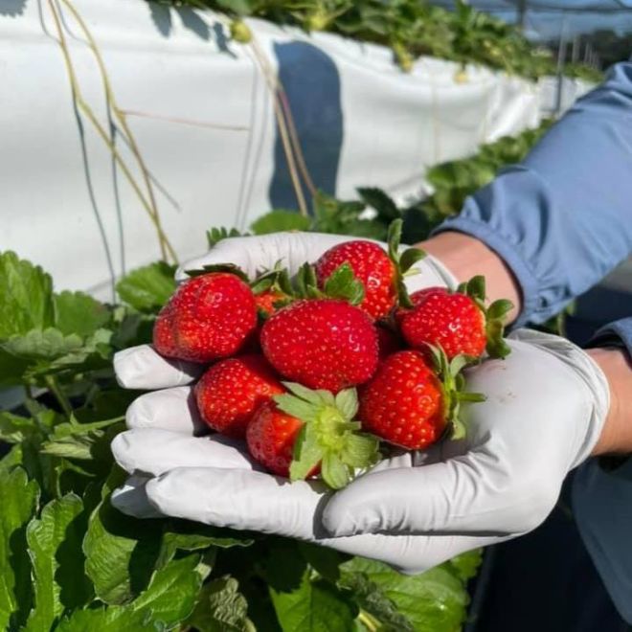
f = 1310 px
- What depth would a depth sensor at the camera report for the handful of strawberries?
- 50.8cm
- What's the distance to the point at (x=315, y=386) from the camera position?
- 51.6cm
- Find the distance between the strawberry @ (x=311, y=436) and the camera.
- 48.9cm
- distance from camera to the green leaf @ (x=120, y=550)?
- 50.4cm
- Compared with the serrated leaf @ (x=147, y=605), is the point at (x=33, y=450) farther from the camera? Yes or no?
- Yes
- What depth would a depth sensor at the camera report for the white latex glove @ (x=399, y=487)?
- 49.0cm
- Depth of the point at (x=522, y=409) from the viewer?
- 51.3cm
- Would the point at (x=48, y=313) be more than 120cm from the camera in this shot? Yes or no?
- No
